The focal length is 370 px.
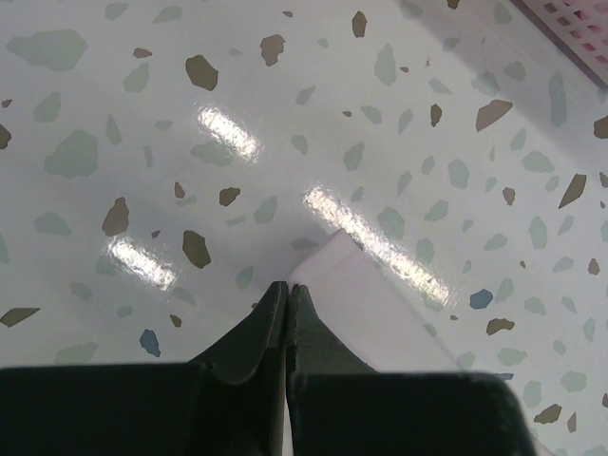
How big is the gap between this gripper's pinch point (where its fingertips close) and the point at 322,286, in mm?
63

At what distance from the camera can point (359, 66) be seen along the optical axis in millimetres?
203

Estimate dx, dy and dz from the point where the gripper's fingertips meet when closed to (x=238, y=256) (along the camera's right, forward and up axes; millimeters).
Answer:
(-30, 52, 10)

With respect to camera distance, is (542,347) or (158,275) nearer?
(158,275)

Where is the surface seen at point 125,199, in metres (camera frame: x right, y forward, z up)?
(-0.094, 0.189, 0.016)

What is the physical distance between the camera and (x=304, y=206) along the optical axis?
0.204 m

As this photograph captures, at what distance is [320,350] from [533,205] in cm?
20.2

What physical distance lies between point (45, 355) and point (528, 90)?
307 mm

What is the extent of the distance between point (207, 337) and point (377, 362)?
9.9 cm

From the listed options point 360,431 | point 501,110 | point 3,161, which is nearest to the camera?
point 360,431

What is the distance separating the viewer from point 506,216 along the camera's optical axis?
22.4cm

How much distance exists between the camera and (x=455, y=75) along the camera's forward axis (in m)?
0.212

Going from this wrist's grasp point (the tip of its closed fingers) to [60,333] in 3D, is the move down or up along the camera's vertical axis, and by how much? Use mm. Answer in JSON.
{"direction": "down", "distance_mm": 28}

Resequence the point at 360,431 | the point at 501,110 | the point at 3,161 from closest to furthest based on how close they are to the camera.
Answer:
1. the point at 360,431
2. the point at 3,161
3. the point at 501,110

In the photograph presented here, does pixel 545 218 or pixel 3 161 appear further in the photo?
pixel 545 218

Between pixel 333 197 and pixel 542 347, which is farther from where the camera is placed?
pixel 542 347

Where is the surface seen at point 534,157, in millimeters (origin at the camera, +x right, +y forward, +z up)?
(137, 224, 45)

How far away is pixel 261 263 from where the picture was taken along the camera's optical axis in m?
0.202

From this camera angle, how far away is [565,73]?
22.3cm

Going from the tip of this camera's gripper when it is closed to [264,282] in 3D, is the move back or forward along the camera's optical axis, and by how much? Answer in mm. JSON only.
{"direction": "forward", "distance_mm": 55}

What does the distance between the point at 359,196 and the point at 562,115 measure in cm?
13.9

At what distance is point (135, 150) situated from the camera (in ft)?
0.615

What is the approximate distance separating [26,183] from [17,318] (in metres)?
0.068

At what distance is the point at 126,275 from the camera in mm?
191

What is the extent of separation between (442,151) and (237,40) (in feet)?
0.420

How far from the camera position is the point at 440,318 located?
22.2 cm

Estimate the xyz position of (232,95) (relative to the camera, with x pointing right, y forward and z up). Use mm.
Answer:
(-41, 193, 71)
